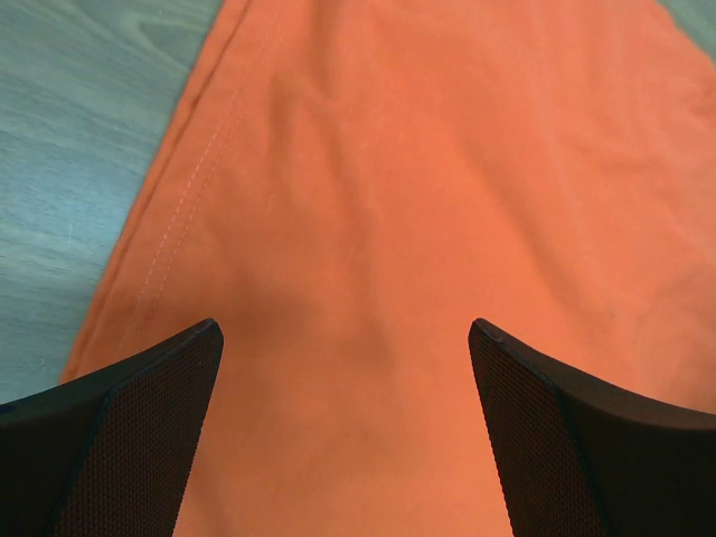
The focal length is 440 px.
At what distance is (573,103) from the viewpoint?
287mm

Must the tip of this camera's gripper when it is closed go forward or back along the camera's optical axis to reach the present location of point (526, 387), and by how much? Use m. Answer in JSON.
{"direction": "back", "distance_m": 0.050}

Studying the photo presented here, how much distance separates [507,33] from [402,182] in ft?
0.402

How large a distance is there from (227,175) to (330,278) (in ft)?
0.216

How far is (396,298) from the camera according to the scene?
22.8 centimetres

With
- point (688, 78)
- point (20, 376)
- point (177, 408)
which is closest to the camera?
point (177, 408)

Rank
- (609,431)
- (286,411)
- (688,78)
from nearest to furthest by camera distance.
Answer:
(609,431) < (286,411) < (688,78)

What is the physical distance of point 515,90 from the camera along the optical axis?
264mm

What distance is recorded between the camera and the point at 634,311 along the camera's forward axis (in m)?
0.318

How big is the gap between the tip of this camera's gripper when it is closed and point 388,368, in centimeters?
8.5

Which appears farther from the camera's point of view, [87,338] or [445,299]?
[445,299]

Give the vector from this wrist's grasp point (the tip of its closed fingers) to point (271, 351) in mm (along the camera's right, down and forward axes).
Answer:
(-34, 17, 50)

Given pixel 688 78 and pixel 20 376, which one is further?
pixel 688 78

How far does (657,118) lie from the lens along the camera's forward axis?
32.9 centimetres

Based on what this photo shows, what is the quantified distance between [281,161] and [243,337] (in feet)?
0.266

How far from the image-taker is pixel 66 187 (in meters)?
0.164

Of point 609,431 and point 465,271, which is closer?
point 609,431

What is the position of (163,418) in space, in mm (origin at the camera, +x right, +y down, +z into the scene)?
(-49, 36, 107)

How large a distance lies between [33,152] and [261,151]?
0.085 meters

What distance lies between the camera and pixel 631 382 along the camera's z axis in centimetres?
31.7

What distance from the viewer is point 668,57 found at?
0.335 meters

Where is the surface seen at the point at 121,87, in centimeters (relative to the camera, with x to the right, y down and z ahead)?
(-9.5, -7.4, 17.2)

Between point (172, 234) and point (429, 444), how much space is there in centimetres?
16.9

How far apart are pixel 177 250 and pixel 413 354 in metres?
0.127

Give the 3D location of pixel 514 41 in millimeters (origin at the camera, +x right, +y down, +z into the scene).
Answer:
(93, -141, 263)

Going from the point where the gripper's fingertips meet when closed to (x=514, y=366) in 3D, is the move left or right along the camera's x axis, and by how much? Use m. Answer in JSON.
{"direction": "right", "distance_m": 0.044}

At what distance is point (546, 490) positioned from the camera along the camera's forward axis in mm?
89
